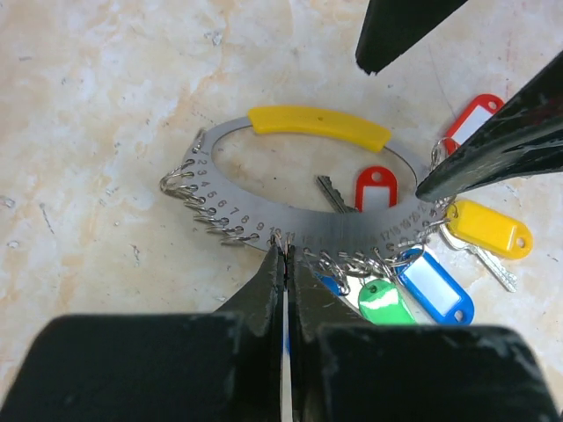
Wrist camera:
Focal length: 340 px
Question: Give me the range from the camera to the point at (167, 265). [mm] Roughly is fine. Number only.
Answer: 185

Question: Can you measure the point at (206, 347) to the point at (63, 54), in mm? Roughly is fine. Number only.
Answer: 247

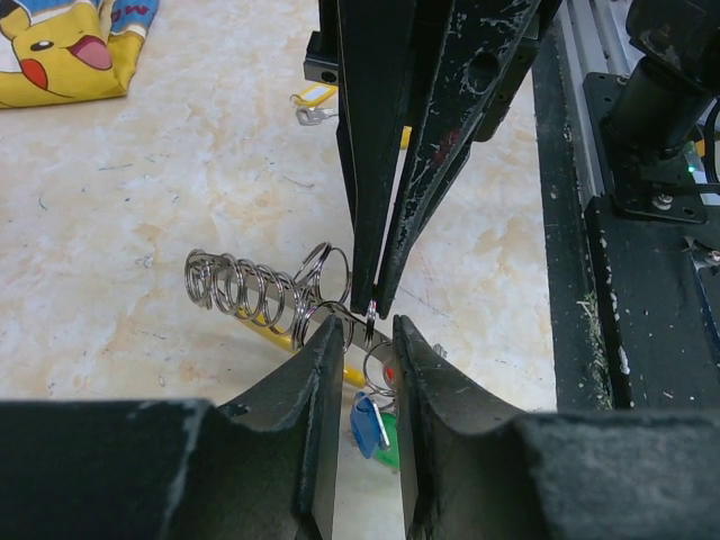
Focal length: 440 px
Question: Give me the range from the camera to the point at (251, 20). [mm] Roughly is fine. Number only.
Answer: 483

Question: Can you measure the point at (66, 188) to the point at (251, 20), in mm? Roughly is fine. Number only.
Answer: 287

